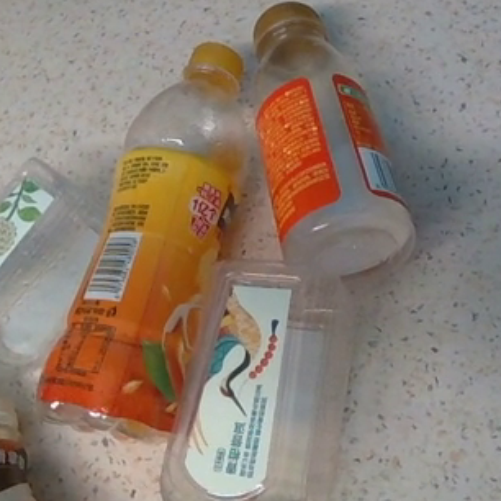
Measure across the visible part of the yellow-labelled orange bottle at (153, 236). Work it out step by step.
Real size ~ 5.2 cm
Edge pixels: (106, 223), (216, 255)
Size in pixels = sqrt((216 - 106)**2 + (255 - 223)**2) = 115 px
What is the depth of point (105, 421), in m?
0.253
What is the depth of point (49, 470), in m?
0.308
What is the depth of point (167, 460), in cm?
23.5
